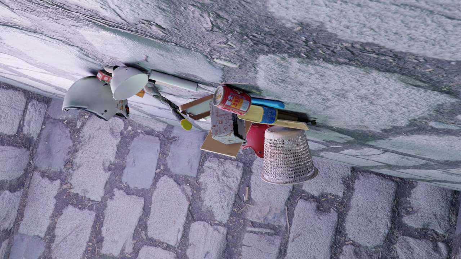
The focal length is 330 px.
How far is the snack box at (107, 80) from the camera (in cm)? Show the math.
Endpoints: (97, 73), (144, 95)
Actual size ≈ 18.3 cm
Size in pixels = sqrt((144 - 97)^2 + (95 - 73)^2) = 52 px
Depth = focal length * actual size / size in pixels = 330 * 18.3 / 52 = 116.1 cm
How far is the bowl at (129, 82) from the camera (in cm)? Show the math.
Endpoints: (110, 81), (147, 81)
Actual size ≈ 11.0 cm
Size in pixels = 147 - 110 = 37 px
Depth = focal length * actual size / size in pixels = 330 * 11.0 / 37 = 98.1 cm
